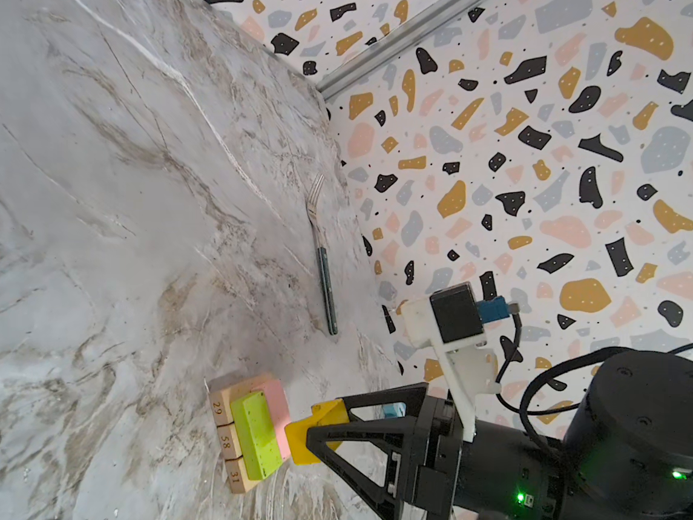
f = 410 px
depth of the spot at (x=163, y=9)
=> roughly 416 millimetres
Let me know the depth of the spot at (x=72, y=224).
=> roughly 246 millimetres
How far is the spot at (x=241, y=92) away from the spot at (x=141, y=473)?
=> roughly 426 millimetres
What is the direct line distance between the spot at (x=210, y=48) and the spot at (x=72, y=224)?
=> roughly 309 millimetres
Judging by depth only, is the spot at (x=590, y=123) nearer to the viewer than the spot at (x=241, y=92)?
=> no
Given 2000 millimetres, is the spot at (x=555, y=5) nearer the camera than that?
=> yes
